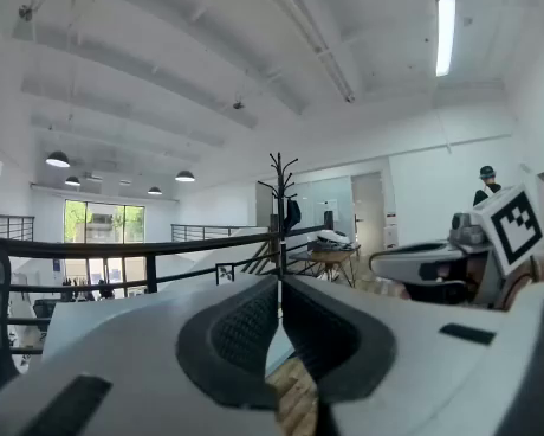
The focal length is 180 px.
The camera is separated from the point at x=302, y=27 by 1.44 meters.
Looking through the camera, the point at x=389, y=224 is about 3.70 meters away.
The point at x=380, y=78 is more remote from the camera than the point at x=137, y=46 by 0.71 meters.
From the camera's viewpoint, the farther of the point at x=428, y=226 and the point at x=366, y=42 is the point at x=428, y=226.
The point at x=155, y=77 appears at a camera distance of 2.33 meters.
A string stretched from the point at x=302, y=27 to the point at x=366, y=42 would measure 1.03 meters.
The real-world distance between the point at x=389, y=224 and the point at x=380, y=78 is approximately 3.14 meters.
